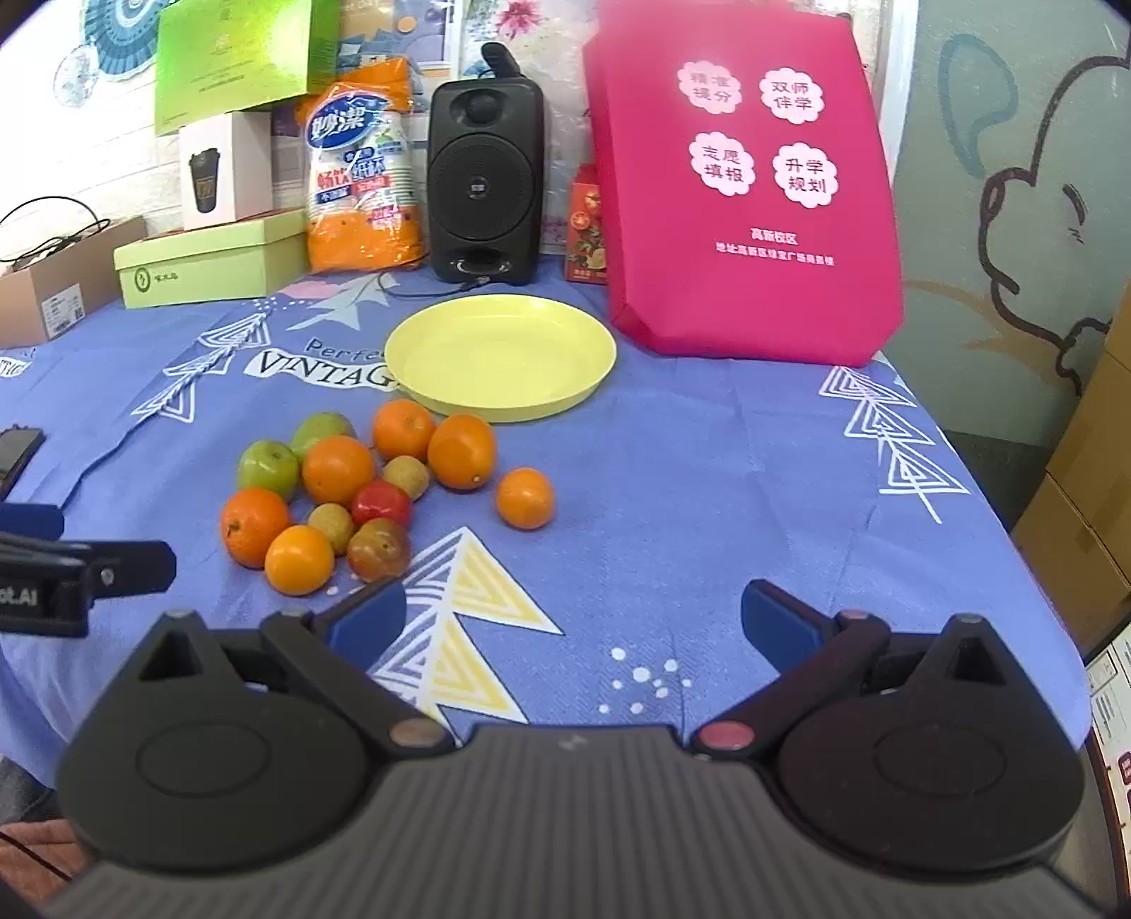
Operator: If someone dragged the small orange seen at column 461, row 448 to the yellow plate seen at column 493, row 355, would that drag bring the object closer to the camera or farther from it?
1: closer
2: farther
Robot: 2
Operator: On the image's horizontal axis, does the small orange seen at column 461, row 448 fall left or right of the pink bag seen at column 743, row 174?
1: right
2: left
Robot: 2
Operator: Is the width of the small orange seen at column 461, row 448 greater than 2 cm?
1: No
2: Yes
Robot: 2
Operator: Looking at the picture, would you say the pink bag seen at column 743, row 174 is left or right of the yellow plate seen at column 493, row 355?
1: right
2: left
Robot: 1
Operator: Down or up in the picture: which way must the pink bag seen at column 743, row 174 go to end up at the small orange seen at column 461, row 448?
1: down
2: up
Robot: 1
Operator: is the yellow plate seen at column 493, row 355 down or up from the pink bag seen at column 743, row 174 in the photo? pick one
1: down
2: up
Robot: 1
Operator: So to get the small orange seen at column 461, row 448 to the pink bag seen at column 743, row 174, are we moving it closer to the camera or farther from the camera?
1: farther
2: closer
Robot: 1
